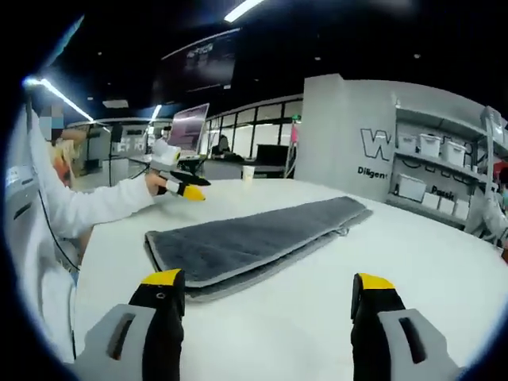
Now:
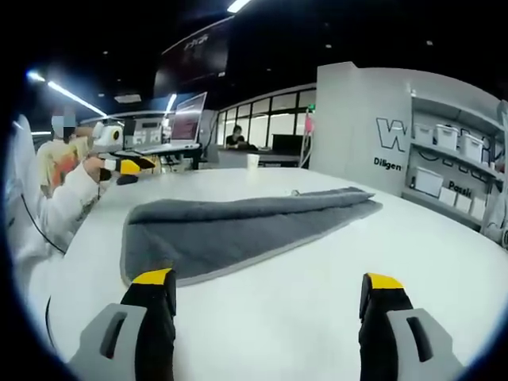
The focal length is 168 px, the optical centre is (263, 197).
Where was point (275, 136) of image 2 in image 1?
[259, 146]
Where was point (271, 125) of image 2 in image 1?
[255, 135]
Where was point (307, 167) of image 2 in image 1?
[292, 177]
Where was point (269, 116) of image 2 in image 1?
[254, 126]
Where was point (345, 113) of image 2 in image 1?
[330, 125]
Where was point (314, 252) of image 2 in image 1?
[331, 251]
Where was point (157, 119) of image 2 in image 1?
[142, 126]
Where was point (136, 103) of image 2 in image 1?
[123, 109]
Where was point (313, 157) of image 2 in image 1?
[298, 167]
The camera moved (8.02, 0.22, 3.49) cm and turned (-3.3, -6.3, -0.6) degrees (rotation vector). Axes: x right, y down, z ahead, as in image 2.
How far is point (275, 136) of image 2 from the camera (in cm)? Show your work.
In image 1: (259, 146)
Lens distortion: small
Without the rotation = (259, 146) rotated by (3.3, 6.3, 0.6) degrees = (278, 135)
Parallax in x = 278 − 275 = 3 px, too small to triangulate
Estimated depth ≈ 417.2 cm
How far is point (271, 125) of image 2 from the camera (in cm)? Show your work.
In image 1: (255, 135)
Lens distortion: too large to triangulate
Estimated depth ≈ 445.2 cm
